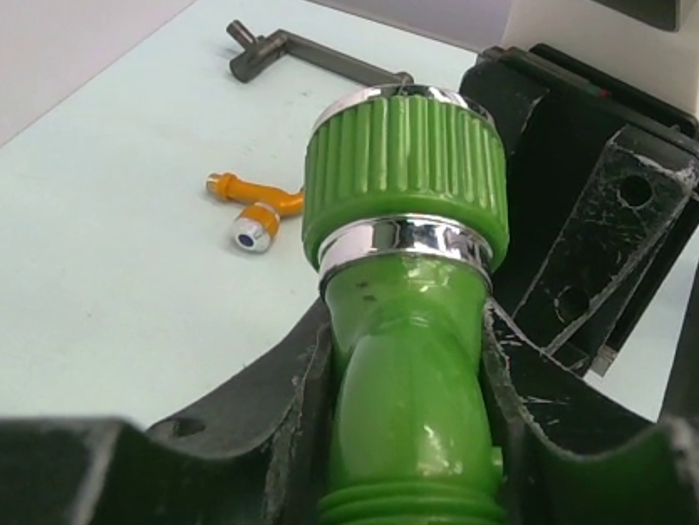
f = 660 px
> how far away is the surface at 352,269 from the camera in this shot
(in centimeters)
about 11.0 centimetres
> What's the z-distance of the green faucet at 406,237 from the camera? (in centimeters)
about 10.8 centimetres
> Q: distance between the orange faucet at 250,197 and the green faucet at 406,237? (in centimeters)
about 54.9 centimetres
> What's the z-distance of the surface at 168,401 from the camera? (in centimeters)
about 53.7 centimetres
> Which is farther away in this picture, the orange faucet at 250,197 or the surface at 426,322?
the orange faucet at 250,197
